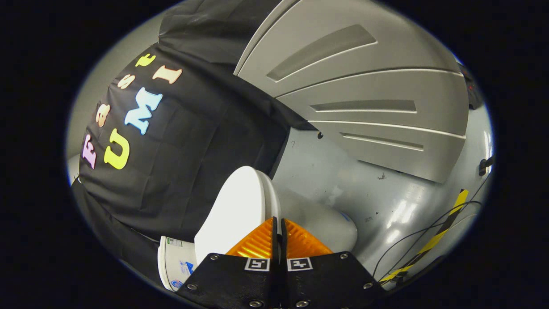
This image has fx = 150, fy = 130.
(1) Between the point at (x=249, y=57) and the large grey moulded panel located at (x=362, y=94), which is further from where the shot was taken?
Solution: point at (x=249, y=57)
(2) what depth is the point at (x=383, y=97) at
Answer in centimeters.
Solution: 12.7
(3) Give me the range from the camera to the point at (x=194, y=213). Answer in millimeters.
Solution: 889
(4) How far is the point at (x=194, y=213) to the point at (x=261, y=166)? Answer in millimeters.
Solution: 684
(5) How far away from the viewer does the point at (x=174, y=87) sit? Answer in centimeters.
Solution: 83.4
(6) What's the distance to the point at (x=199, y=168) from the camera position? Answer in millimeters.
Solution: 940
